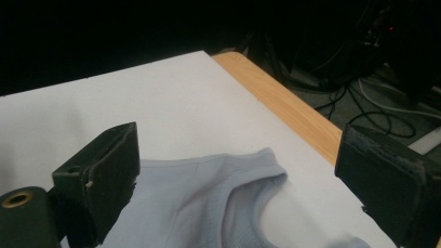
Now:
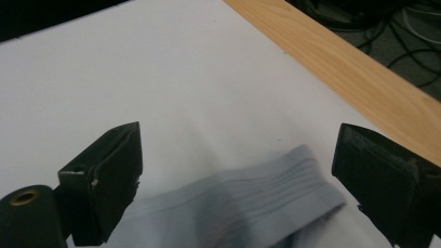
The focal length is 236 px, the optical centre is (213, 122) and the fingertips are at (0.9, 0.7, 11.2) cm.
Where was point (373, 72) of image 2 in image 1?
[312, 115]
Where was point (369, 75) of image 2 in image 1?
[309, 118]
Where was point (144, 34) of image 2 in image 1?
[169, 82]
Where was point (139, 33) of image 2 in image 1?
[166, 81]
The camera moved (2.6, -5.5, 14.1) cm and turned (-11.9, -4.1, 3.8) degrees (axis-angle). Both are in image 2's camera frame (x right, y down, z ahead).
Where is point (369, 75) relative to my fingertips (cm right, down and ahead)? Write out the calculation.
Same point in image 1: (309, 118)
Lens distortion: small
Without the rotation = (309, 118) rotated by (11.9, 4.1, -3.8) degrees = (330, 60)
Shift in x = 330 - 369 = -39 px
Pixels from centre = 330 - 213 = 117 px
Depth = (focal length · move right - pixels from centre · move ahead) / shift = (236 · 2.6 - 117 · 14.1) / (-39) = (613.6 - 1649.7) / (-39) = -1036.1 / (-39) = 26.6 cm
Right of the camera ≈ 17.7 cm
Down from the camera ≈ -5.3 cm
Offset = (right, down, depth) - fingertips = (17.7, -5.3, 26.6) - (0.9, 0.7, 11.2) = (16.8, -6.0, 15.4) cm
Would the fingertips close on that exact spot? no
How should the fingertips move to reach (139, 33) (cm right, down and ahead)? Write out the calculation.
Same point in image 1: (166, 81)
Lens distortion: small
Without the rotation = (166, 81) rotated by (11.9, 4.1, -3.8) degrees = (177, 32)
Shift in x = 177 - 139 = 38 px
Pixels from centre = 177 - 213 = -36 px
Depth = (focal length · move right - pixels from centre · move ahead) / shift = (236 · 2.6 - (-36) · 14.1) / 38 = (613.6 - (-507.6)) / 38 = 1121.2 / 38 = 29.5 cm
Right of the camera = (x - centre x) · depth / focal length = (139 - 213) · 29.5 / 236 = -9.2 cm
Down from the camera = (y - centre y) · depth / focal length = (33 - 122) · 29.5 / 236 = -11.1 cm
Offset = (right, down, depth) - fingertips = (-9.2, -11.1, 29.5) - (0.9, 0.7, 11.2) = (-10.1, -11.8, 18.3) cm
Would the fingertips close on that exact spot? no
